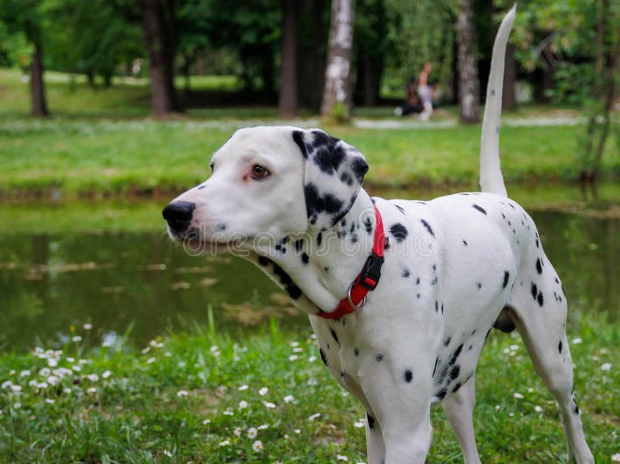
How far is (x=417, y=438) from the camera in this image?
2523mm

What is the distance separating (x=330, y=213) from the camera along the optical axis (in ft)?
7.69

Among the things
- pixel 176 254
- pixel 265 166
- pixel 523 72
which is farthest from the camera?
pixel 523 72

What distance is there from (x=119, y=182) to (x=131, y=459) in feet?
32.2

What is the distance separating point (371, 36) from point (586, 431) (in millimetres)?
28523

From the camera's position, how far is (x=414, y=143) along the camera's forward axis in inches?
596

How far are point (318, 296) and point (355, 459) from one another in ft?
4.88

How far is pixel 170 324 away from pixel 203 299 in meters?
0.89

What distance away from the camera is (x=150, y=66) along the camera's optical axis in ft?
82.1

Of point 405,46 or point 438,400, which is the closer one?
point 438,400

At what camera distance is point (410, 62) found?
2367 centimetres

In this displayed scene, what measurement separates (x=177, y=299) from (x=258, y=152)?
18.0 feet

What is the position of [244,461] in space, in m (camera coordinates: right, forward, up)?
(-0.31, 3.71, -1.10)

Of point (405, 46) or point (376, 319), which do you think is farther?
point (405, 46)

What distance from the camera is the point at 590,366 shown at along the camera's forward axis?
15.9ft

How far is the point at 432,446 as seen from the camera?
3.85 m

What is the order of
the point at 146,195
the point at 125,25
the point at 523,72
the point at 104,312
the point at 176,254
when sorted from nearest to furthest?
the point at 104,312 < the point at 176,254 < the point at 146,195 < the point at 125,25 < the point at 523,72

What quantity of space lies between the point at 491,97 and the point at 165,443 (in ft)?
7.46

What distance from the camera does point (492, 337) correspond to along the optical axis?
20.5ft

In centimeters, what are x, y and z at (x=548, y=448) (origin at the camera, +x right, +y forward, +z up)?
(117, 379, -106)

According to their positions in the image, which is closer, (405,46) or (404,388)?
(404,388)

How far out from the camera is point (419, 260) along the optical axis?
8.50 ft

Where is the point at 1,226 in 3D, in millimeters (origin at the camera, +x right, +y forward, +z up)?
(-4476, 11247, 76)
